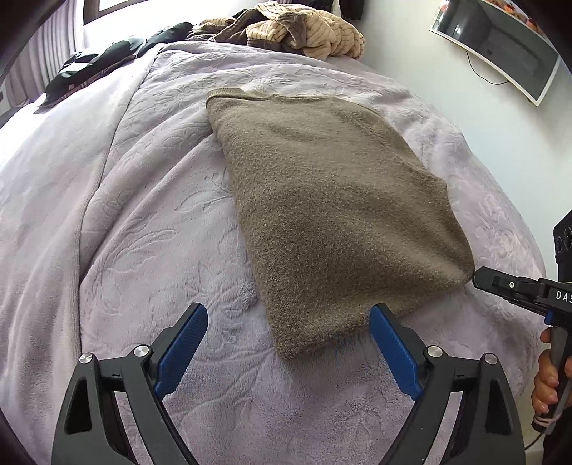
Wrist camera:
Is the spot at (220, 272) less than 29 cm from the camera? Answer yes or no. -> yes
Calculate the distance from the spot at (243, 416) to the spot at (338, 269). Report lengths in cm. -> 11.0
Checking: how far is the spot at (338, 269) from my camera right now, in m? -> 0.130
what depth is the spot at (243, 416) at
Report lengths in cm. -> 10.3
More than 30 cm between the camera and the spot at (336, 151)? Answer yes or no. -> no
